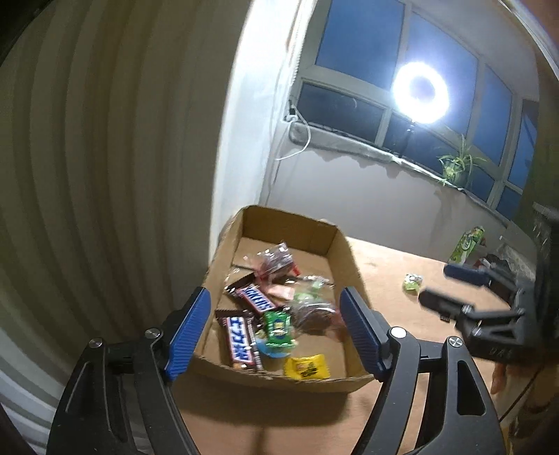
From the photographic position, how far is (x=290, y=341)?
0.190 metres

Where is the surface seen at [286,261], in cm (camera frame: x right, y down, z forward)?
(1.5, 3.7, 28.3)

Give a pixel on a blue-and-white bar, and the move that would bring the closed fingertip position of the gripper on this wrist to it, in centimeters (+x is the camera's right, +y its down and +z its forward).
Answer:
[239, 341], offset (-3.3, 6.6, 5.0)

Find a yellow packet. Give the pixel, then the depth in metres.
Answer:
[307, 366], 0.180 metres

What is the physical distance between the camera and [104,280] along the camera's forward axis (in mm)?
202

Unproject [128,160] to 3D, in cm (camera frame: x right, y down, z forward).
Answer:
(-13.8, -6.8, 15.8)

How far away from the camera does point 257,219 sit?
0.354 meters

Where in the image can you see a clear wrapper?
(276, 261)

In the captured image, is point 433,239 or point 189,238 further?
point 433,239

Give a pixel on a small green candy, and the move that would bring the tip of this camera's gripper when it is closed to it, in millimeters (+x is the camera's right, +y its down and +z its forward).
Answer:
(413, 282), offset (262, 58, 208)

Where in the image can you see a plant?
[458, 165]

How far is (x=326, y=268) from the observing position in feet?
1.122

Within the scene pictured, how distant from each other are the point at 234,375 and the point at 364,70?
1.732m

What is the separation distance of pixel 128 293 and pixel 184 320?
249mm

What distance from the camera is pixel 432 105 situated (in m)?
0.635

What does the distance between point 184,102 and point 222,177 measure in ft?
0.249

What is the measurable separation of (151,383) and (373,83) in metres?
1.747

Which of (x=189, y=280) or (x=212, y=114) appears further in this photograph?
(x=189, y=280)

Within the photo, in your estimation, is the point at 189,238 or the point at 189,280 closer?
the point at 189,238

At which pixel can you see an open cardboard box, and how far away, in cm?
[290, 219], 35.1 cm

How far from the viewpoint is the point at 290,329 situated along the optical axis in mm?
200

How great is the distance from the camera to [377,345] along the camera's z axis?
0.223 ft

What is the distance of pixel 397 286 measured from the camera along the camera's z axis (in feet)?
1.135
